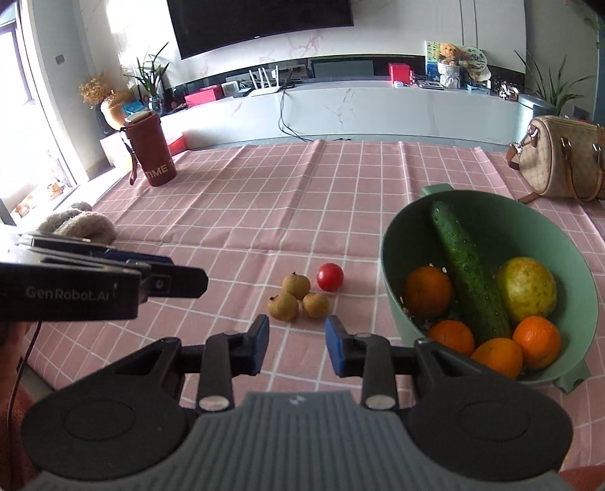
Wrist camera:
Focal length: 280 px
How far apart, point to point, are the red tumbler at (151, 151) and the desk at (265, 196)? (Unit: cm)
I get 29 cm.
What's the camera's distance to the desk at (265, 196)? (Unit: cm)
About 44 cm.
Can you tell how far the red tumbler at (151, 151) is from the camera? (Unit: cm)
51 cm, roughly.
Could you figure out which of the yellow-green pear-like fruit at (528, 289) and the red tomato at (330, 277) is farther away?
The red tomato lies farther out.
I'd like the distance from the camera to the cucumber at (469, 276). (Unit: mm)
Somewhere near 203 mm.
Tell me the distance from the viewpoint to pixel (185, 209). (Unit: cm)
I'd say 46 cm.
